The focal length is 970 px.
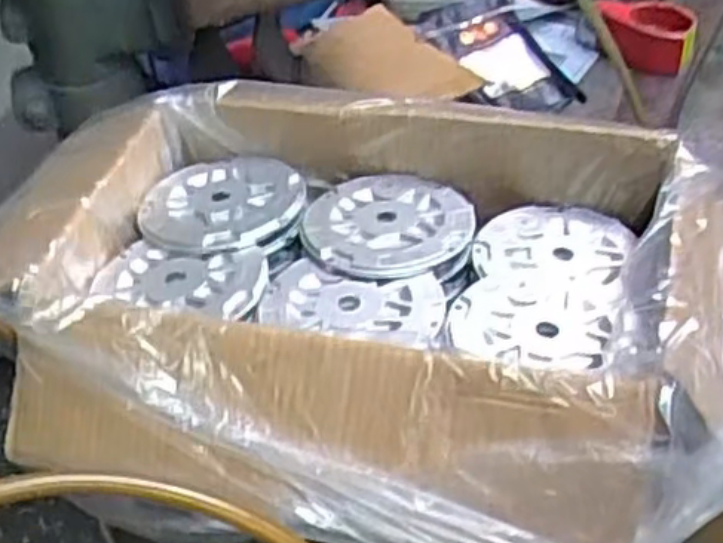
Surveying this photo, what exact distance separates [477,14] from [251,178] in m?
0.465

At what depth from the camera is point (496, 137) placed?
77.8 cm

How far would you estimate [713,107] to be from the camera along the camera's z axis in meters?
2.131

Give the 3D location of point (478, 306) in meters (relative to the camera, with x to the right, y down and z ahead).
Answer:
(0.083, 0.025, 0.685)

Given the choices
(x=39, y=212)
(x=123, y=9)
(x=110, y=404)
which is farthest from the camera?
(x=123, y=9)

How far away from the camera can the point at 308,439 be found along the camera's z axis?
2.012ft

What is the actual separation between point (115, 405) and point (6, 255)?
17.2cm

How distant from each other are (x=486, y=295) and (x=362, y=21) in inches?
21.82

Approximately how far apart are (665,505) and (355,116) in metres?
0.405

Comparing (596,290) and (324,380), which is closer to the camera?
(324,380)

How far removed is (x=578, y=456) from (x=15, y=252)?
44.7cm

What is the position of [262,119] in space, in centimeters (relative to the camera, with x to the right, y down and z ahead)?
(-8.5, -13.0, 83.7)

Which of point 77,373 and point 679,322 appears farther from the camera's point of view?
point 77,373

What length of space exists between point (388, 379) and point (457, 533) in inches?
4.05

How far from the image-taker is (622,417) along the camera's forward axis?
0.563m

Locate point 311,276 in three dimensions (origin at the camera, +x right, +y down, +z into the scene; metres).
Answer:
(-0.038, 0.004, 0.740)

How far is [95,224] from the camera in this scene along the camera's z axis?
2.502ft

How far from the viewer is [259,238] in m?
0.760

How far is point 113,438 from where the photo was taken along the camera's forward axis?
665 millimetres

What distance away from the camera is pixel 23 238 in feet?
2.430

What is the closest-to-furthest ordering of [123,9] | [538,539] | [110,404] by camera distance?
[538,539] → [110,404] → [123,9]

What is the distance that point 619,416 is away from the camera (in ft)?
1.848

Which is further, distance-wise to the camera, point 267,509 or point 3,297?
point 3,297
